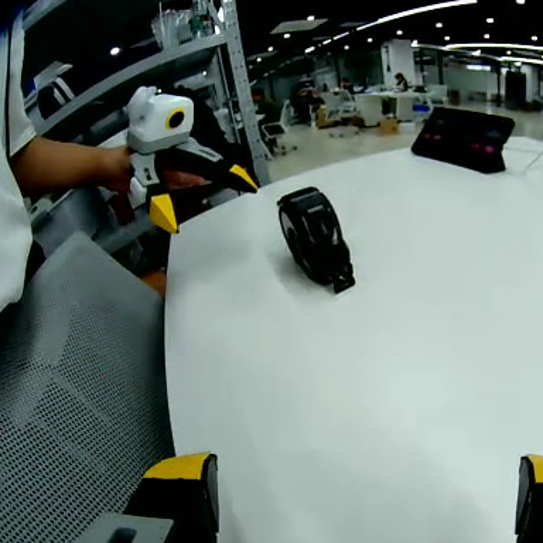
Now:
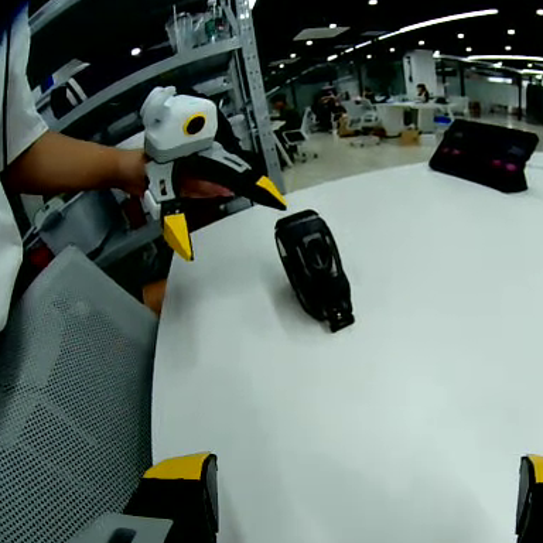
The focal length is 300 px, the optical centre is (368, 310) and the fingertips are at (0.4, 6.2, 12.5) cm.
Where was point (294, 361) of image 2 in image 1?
[302, 320]
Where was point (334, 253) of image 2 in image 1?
[335, 223]
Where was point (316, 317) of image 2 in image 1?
[318, 281]
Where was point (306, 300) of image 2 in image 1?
[310, 266]
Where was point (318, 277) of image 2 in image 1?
[321, 245]
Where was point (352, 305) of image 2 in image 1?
[352, 269]
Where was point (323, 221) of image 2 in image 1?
[324, 195]
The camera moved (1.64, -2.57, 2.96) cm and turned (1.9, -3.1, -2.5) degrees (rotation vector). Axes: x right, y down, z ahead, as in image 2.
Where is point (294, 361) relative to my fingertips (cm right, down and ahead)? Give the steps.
Same point in image 1: (302, 320)
Lens distortion: small
Without the rotation = (302, 320) rotated by (-1.9, 3.1, 2.5) degrees = (318, 327)
Parallax in y = 327 - 361 = -34 px
Pixels from centre = 327 - 310 = 17 px
Depth = (focal length * move down - pixels from centre * move ahead) / parallax = (300 * (-2.57) - 17 * 2.96) / (-34) = (-771 - 50.32) / (-34) = -821.32 / (-34) = 24.2 cm
Right of the camera ~ -6.1 cm
Down from the camera ~ 4.2 cm
From the fingertips = (right, down, depth) - fingertips = (-6.1, 4.2, 24.2) - (0.4, 6.2, 12.5) = (-6.5, -2.0, 11.7) cm
Is that point where the fingertips would close? no
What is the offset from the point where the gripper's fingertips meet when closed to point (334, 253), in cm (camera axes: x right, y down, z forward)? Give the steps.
Same point in image 1: (335, 223)
Lens distortion: small
Without the rotation = (335, 223) rotated by (-1.9, 3.1, 2.5) degrees = (355, 233)
Parallax in x = 355 - 334 = 21 px
Pixels from centre = 355 - 368 = -13 px
Depth = (focal length * move right - pixels from centre * move ahead) / parallax = (300 * 1.64 - (-13) * 2.96) / 21 = (492 - (-38.48)) / 21 = 530.48 / 21 = 25.3 cm
Right of the camera = (x - centre x) * depth / focal length = (334 - 368) * 25.3 / 300 = -2.9 cm
Down from the camera = (y - centre y) * depth / focal length = (253 - 310) * 25.3 / 300 = -4.8 cm
From the fingertips = (right, down, depth) - fingertips = (-2.9, -4.8, 25.3) - (0.4, 6.2, 12.5) = (-3.3, -11.0, 12.8) cm
Is that point where the fingertips would close? no
